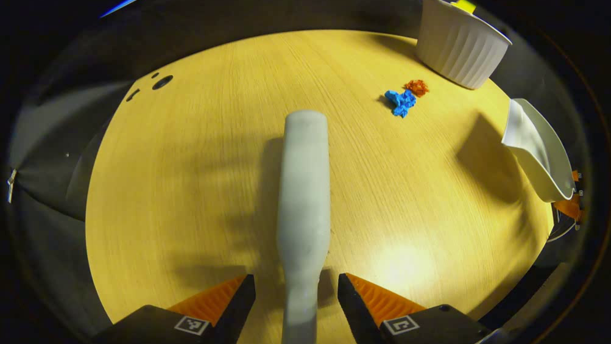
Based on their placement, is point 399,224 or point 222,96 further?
point 222,96

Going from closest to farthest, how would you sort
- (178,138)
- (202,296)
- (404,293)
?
(202,296), (404,293), (178,138)

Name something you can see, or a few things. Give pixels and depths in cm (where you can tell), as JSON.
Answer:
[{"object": "ribbed white bin", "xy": [460, 40]}, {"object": "yellow wood desktop", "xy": [195, 168], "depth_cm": 19.3}, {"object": "pale broom", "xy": [303, 180], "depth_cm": 12.4}]

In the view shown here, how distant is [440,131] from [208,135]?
0.298 metres

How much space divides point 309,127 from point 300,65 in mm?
186

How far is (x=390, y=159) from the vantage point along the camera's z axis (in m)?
0.198

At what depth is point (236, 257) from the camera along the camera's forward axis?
15.5 centimetres

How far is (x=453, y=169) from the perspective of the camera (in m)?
0.193

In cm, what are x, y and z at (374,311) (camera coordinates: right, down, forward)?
(3.8, 8.0, 7.1)

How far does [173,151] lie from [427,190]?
0.304 meters

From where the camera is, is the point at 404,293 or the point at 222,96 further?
the point at 222,96

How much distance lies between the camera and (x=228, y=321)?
2.53 inches

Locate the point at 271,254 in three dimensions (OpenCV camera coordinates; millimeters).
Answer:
(-30, 83, 157)

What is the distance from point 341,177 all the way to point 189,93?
26.6 cm

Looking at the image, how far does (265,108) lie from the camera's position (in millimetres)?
223

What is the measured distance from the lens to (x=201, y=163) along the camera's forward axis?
0.196m

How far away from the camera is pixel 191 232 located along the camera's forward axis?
0.166 m

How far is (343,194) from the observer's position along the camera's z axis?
0.603ft
